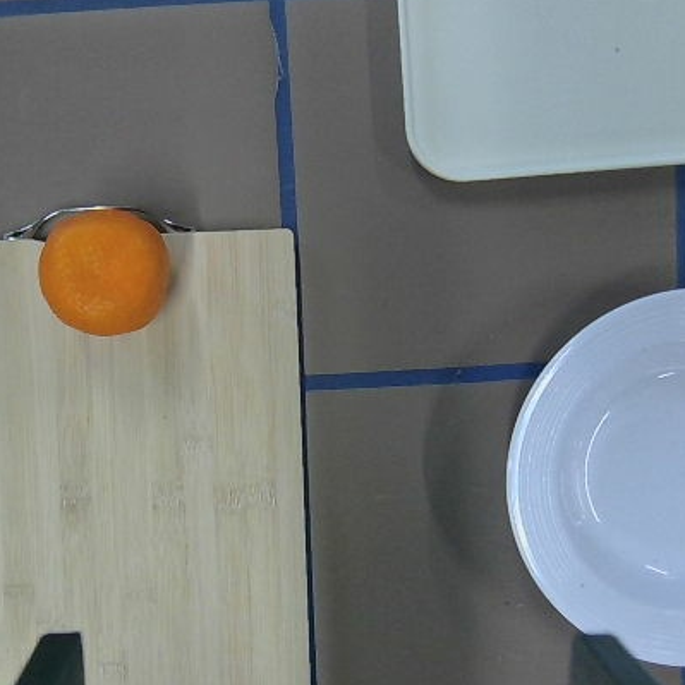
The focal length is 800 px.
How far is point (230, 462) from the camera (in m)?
0.492
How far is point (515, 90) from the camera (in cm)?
48.3
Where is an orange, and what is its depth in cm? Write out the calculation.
Pixel: (105, 270)
Opposite edges: (40, 272), (169, 272)
Apparent span = 169 − 40 = 129 px
Actual span ≈ 7.1 cm
Depth = focal length × actual span / apparent span = 800 × 7.1 / 129 = 44.0 cm
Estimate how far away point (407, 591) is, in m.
0.505
